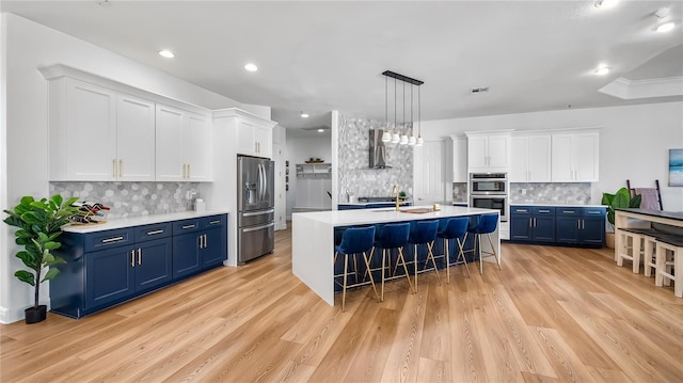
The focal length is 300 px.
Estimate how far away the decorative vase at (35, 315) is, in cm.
274.3
